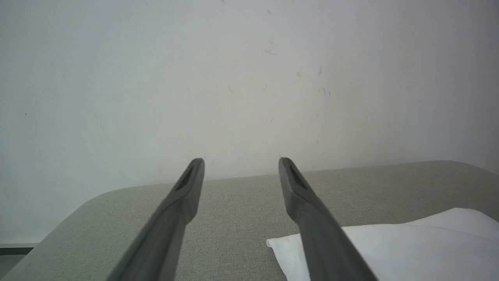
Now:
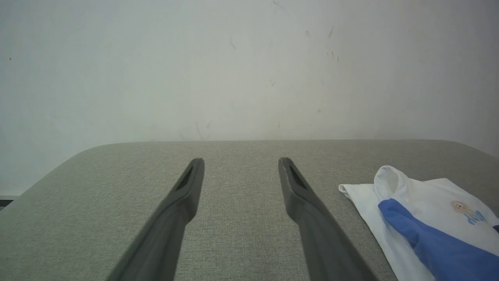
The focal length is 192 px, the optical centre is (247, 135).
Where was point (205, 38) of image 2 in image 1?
[206, 84]
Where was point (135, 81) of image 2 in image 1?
[142, 127]
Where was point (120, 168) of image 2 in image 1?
[129, 216]
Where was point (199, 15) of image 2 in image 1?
[200, 66]
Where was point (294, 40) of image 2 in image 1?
[287, 80]
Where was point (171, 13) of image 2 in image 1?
[174, 66]
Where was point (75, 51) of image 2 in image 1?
[86, 104]
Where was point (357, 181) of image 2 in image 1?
[361, 216]
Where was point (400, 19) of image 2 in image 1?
[383, 53]
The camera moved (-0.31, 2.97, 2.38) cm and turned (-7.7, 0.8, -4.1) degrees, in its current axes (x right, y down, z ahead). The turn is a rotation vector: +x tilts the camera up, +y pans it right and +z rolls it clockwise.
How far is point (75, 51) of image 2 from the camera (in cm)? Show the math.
Same point in image 1: (86, 104)
Lens distortion: too large to triangulate
Depth ≈ 49.8 cm
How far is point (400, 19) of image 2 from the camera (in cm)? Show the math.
Same point in image 1: (383, 53)
Lens distortion: too large to triangulate
Depth ≈ 48.9 cm
